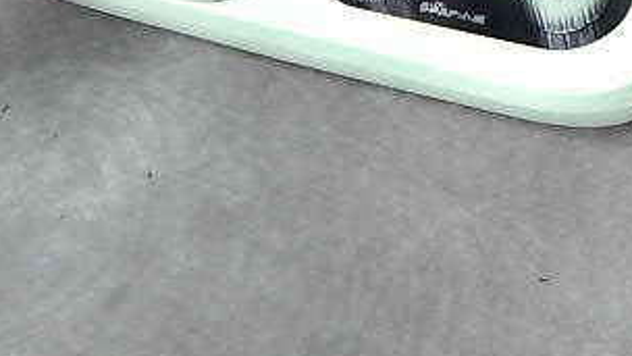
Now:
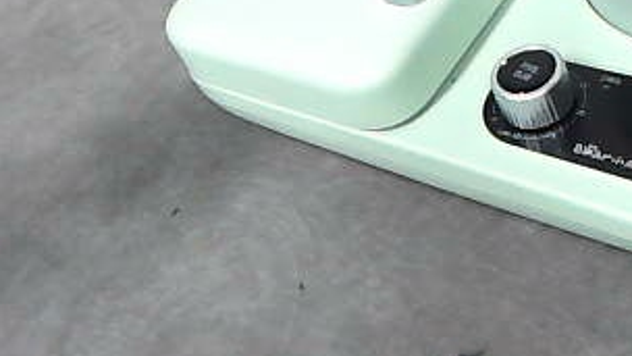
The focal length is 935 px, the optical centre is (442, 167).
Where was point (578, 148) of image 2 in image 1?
[424, 6]
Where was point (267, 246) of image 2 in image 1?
[109, 137]
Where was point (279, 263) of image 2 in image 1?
[124, 153]
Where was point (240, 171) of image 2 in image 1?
[74, 60]
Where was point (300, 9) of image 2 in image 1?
out of view
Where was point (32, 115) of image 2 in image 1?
out of view
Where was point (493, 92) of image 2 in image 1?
out of view
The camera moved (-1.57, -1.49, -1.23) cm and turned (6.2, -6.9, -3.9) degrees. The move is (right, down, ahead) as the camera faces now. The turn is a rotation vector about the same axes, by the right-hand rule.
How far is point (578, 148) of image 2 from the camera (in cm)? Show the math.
In image 1: (424, 6)
Lens distortion: small
With the camera's turn undone = (424, 6) rotated by (-6.2, 6.9, 3.9) degrees = (544, 111)
Parallax in y = 111 - 148 = -37 px
Pixels from centre = 111 - 167 = -56 px
Depth = (focal length * move down - pixels from centre * move ahead) / parallax = (935 * (-1.49) - (-56) * (-1.23)) / (-37) = (-1393.15 - 68.88) / (-37) = -1462.03 / (-37) = 39.5 cm
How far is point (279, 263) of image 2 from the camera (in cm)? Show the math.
In image 1: (124, 153)
Lens distortion: small
With the camera's turn undone = (124, 153) rotated by (-6.2, 6.9, 3.9) degrees = (243, 236)
Parallax in x = 243 - 279 = -36 px
Pixels from centre = 243 - 442 = -199 px
Depth = (focal length * move right - pixels from centre * move ahead) / parallax = (935 * (-1.57) - (-199) * (-1.23)) / (-36) = (-1467.95 - 244.77) / (-36) = -1712.72 / (-36) = 47.6 cm
